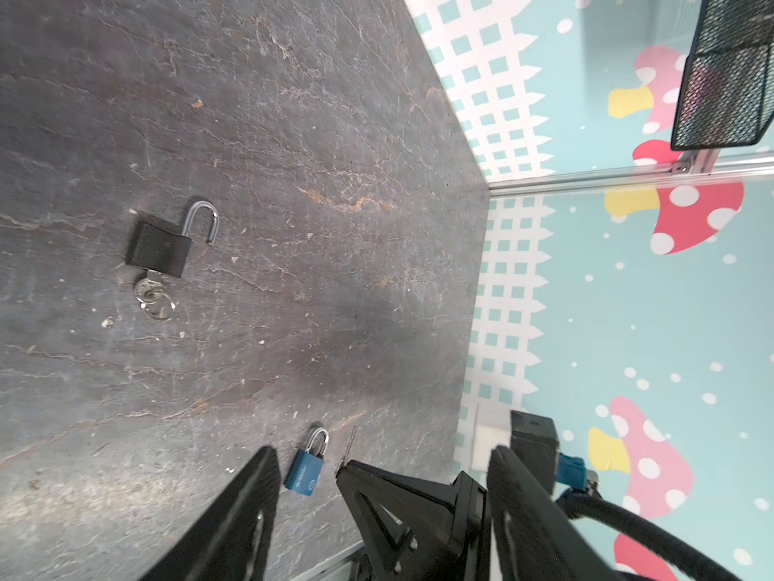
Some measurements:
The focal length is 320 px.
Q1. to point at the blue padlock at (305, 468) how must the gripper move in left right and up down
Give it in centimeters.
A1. 7.6 cm left and 22.7 cm down.

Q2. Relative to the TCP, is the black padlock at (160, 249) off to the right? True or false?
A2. False.

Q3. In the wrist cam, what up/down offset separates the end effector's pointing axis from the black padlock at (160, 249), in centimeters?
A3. 0.8 cm up.

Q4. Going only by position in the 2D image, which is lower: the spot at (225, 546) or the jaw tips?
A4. The spot at (225, 546).

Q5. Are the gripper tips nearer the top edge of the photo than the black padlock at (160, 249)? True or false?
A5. False.

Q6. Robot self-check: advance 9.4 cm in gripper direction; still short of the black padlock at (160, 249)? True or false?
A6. True.

